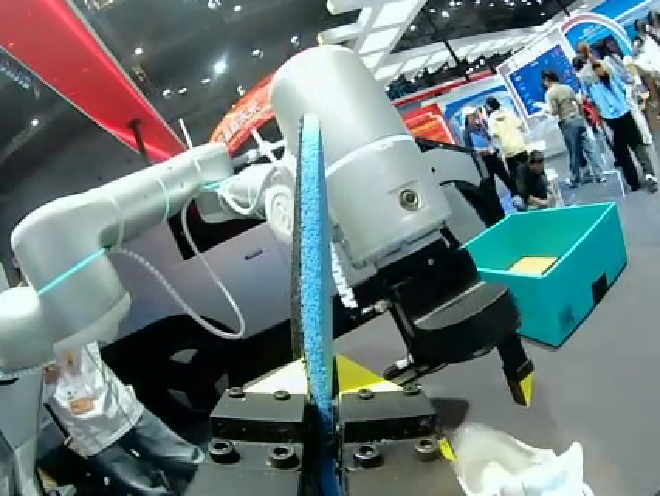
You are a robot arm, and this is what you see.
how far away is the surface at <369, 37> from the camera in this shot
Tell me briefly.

The surface at <369, 37> is at a depth of 6.73 meters.

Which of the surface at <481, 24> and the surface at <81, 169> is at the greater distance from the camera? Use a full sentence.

Comparing the surface at <81, 169> and the surface at <481, 24>, the more distant object is the surface at <481, 24>.

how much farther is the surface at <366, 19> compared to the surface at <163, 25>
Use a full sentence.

Relative to the surface at <163, 25>, the surface at <366, 19> is further back by 1.80 meters.

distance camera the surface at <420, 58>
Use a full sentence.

Seen from the camera, the surface at <420, 58> lies at a depth of 7.23 meters.

